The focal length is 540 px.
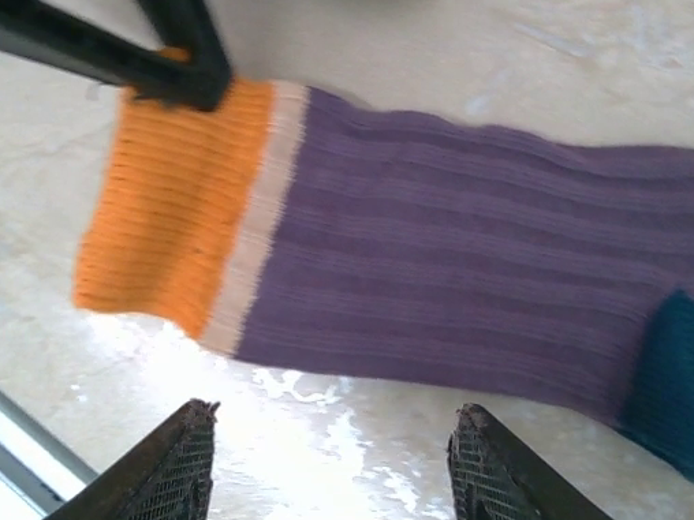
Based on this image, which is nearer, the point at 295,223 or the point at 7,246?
the point at 295,223

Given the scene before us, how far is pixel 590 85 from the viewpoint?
177mm

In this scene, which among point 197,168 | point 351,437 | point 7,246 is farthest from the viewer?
point 7,246

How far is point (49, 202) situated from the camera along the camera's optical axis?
0.196 m

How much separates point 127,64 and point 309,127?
0.062 metres

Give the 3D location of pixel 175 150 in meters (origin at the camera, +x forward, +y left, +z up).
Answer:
(0.149, 0.048, 0.031)

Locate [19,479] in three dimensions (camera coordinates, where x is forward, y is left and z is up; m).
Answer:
(0.189, 0.117, -0.079)

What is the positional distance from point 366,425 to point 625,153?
12.0cm

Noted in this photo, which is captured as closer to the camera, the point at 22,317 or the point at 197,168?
the point at 197,168

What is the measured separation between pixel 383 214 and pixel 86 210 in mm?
109

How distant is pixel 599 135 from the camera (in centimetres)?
17.5

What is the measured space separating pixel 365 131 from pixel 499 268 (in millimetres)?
62

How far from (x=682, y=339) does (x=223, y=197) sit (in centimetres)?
14.2

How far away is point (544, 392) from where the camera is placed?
169 millimetres

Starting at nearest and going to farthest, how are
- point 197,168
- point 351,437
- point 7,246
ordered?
1. point 197,168
2. point 351,437
3. point 7,246

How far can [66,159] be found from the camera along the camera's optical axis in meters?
0.197

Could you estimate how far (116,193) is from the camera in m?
0.142

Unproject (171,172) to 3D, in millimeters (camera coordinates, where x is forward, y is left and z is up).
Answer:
(149, 49, 24)

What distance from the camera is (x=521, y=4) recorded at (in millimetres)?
181

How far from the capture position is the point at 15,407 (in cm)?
19.1

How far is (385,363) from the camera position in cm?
17.5

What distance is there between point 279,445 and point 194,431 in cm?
9.8
